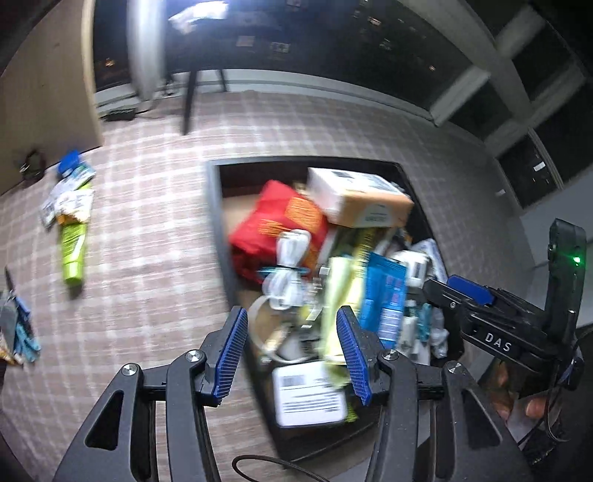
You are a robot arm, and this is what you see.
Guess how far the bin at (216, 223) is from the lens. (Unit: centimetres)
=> about 20.2 cm
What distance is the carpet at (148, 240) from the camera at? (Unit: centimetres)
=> about 21.5 cm
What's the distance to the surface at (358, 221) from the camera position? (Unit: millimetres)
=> about 229 mm
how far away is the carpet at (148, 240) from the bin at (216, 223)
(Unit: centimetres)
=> about 8.9 cm
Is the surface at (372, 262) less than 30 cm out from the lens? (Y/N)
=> Y
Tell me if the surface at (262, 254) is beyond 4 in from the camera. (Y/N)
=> Y
